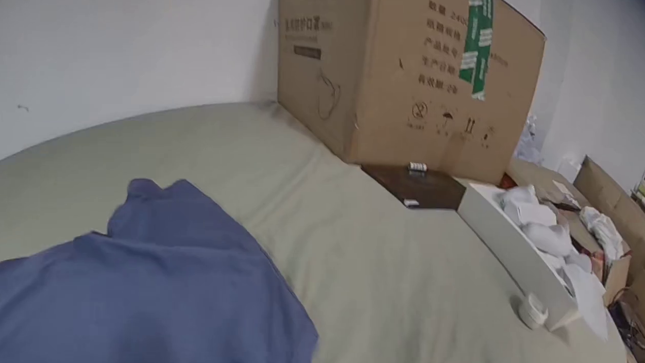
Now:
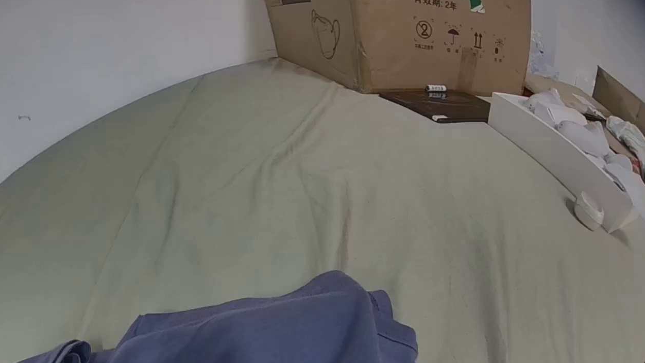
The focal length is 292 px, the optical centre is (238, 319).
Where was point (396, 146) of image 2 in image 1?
[362, 229]
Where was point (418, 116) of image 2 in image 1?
[391, 198]
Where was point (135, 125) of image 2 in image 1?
[127, 146]
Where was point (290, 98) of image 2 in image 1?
[277, 155]
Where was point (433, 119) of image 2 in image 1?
[404, 204]
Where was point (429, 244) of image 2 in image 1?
[367, 336]
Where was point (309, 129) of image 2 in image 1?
[286, 196]
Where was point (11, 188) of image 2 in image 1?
out of view
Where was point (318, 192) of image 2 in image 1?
[279, 269]
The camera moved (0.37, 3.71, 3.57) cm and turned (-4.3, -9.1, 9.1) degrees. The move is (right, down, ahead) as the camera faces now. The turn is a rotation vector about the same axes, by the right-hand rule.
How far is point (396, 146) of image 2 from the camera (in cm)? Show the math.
In image 1: (362, 229)
Lens distortion: too large to triangulate
Depth: about 28.8 cm
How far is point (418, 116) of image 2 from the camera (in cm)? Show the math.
In image 1: (391, 198)
Lens distortion: too large to triangulate
Depth: about 32.4 cm
